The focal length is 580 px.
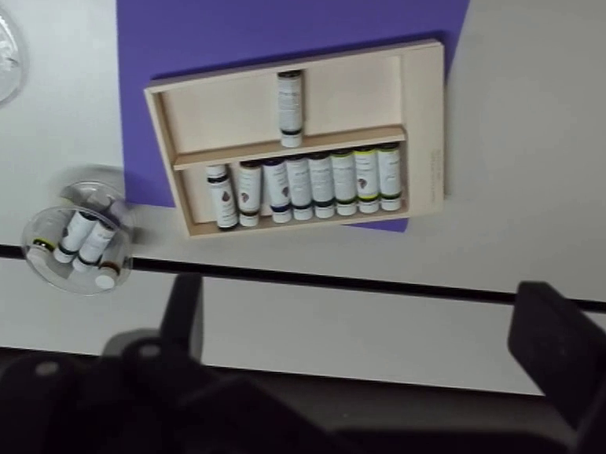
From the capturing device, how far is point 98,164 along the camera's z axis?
2.045 ft

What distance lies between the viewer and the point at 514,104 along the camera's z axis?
0.61 m

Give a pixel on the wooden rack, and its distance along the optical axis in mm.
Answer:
(425, 128), 590 mm

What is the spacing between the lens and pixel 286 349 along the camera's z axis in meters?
0.79

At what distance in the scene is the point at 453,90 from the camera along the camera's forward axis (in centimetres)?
60.1

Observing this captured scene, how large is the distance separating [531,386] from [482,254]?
251 mm

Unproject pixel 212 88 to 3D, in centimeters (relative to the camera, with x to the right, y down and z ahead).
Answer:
(-9.2, -14.0, 57.9)

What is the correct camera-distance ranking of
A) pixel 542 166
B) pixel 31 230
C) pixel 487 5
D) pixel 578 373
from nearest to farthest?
1. pixel 578 373
2. pixel 487 5
3. pixel 31 230
4. pixel 542 166

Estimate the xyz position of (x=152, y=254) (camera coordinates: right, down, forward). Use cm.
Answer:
(-18.5, 3.3, 69.1)

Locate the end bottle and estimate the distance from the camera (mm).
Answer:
[222, 197], 623 mm

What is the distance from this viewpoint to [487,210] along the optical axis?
679 millimetres

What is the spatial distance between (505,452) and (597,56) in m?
0.59

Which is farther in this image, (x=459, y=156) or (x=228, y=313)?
(x=228, y=313)

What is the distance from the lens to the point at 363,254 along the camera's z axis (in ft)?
2.31

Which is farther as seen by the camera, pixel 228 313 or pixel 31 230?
pixel 228 313

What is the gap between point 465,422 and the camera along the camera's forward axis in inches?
31.94

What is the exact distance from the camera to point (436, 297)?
74.8 centimetres

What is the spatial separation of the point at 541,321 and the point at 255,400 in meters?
0.09

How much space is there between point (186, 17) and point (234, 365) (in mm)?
472
